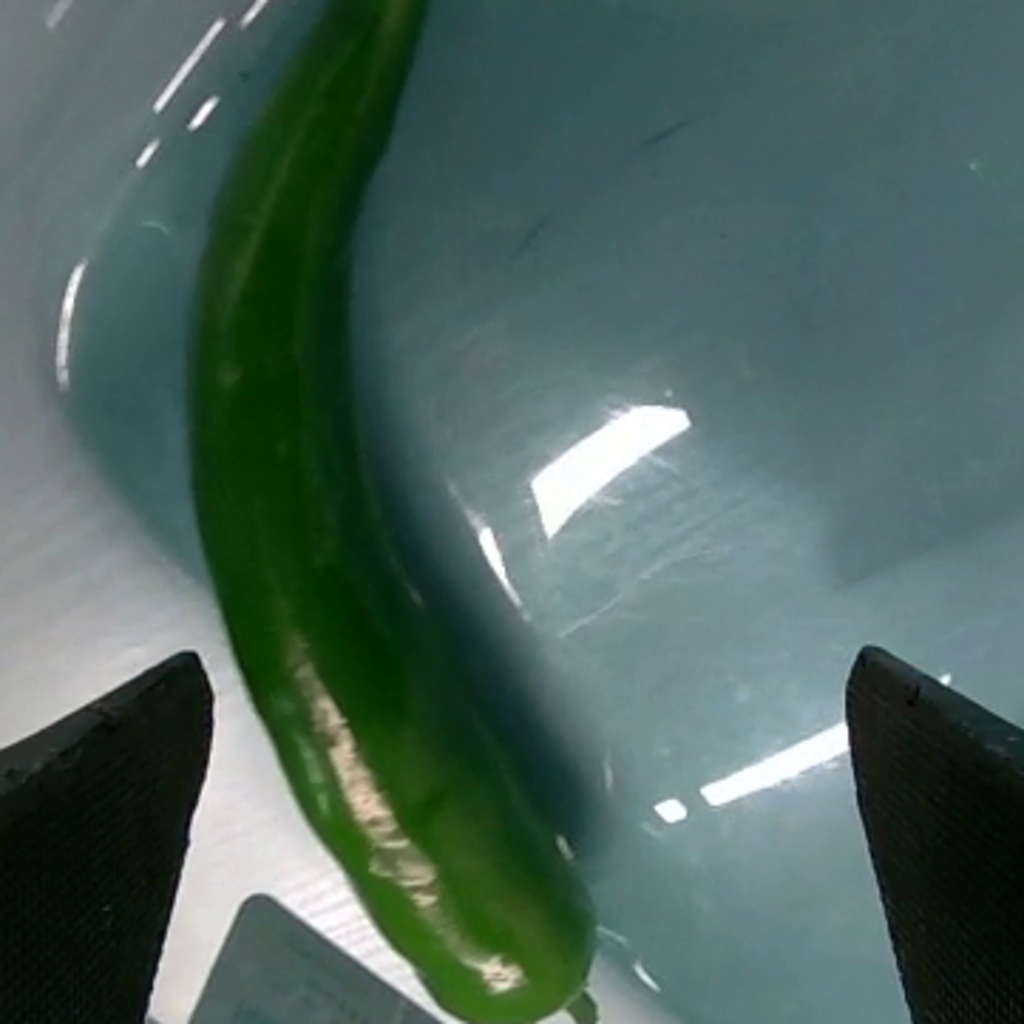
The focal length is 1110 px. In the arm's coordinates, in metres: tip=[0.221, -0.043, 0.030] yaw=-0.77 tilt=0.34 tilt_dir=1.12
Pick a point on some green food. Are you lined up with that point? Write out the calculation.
Green food: pixel (404, 781)
Spot straight below the gripper: (529, 571)
Offset right in the picture ≈ -0.014 m
Offset up in the picture ≈ -0.017 m
Picture right, in the arm's axes = (cos(yaw), sin(yaw)) = (cos(-0.77), sin(-0.77)) = (0.718, -0.696)
Picture up, in the arm's axes = (-sin(yaw), cos(yaw)) = (0.696, 0.718)
Move = offset right × picture right + offset up × picture up = -0.014 × (0.718, -0.696) + (-0.017) × (0.696, 0.718) = (-0.022, -0.002) m
New position = tip + move = (0.221, -0.043) + (-0.022, -0.002) = (0.199, -0.045) m
Length of the move = √((-0.022)² + (-0.002)²) = 0.022 m
Lined up (within 0.02 m)? 0.022 ≥ 0.02, so no
